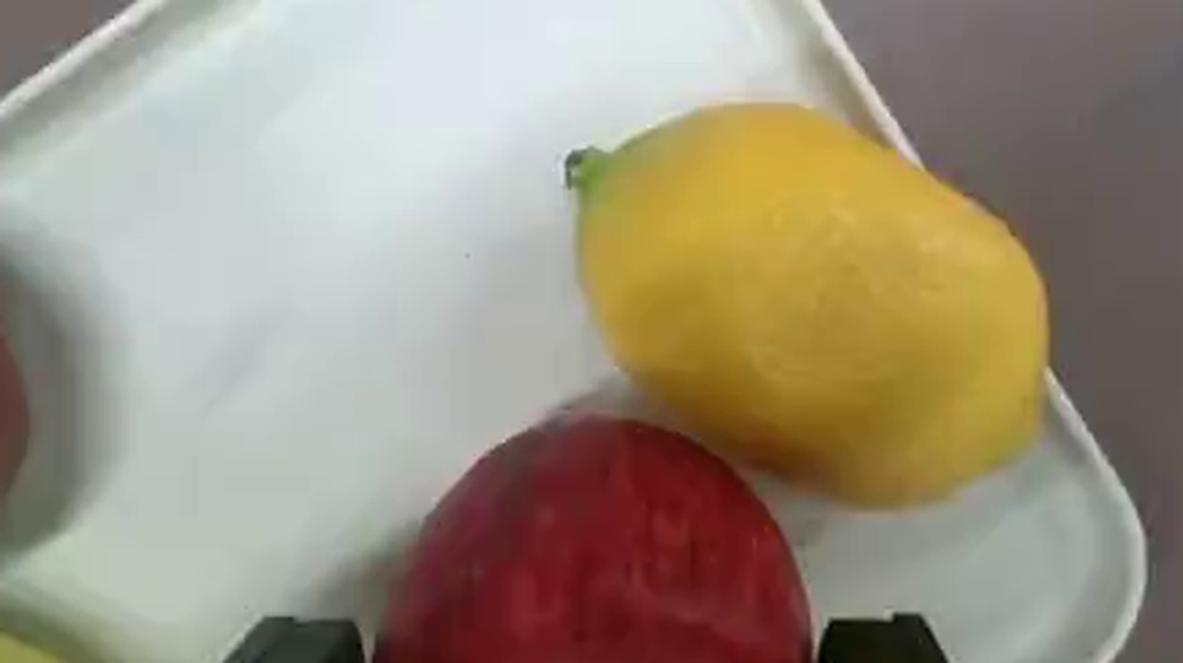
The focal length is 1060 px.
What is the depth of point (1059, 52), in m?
0.21
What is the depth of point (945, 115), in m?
0.22
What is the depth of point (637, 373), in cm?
18.1
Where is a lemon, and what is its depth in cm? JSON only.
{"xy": [825, 308], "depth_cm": 15.8}
